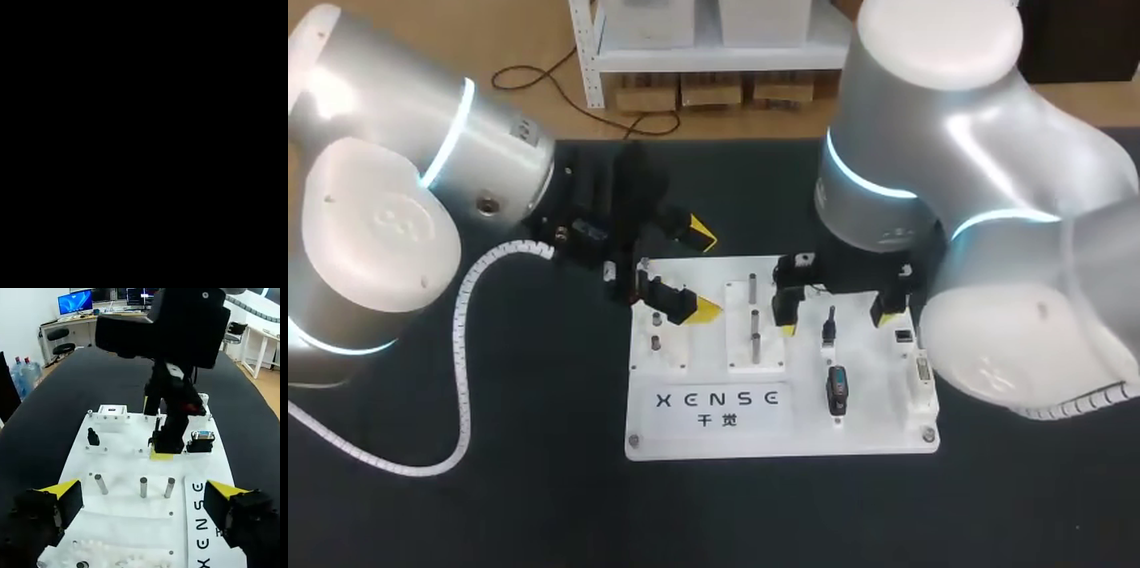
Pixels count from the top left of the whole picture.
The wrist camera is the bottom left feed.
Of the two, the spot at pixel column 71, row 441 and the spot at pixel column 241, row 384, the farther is the spot at pixel column 241, row 384.
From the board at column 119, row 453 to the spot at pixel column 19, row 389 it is one hundred ninety-seven centimetres.
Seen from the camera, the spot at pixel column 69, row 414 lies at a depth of thirty-five centimetres.
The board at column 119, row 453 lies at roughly twenty-six centimetres from the camera.
